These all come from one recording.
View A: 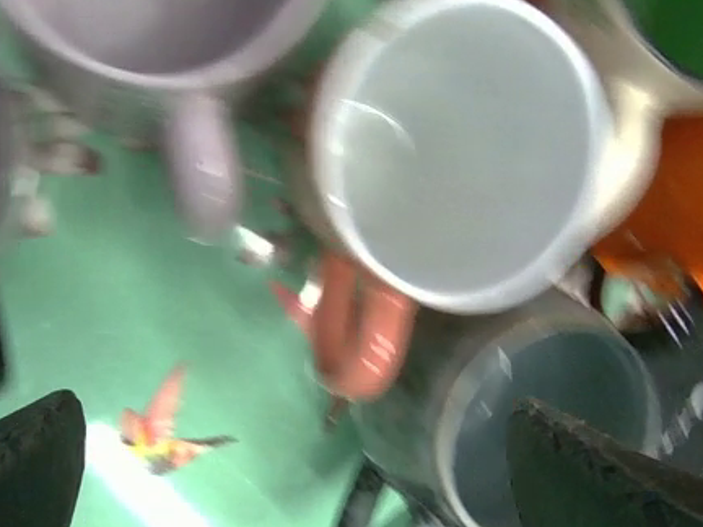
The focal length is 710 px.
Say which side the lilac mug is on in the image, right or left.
left

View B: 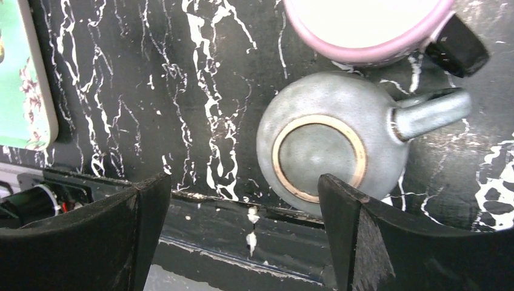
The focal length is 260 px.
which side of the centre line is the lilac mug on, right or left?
right

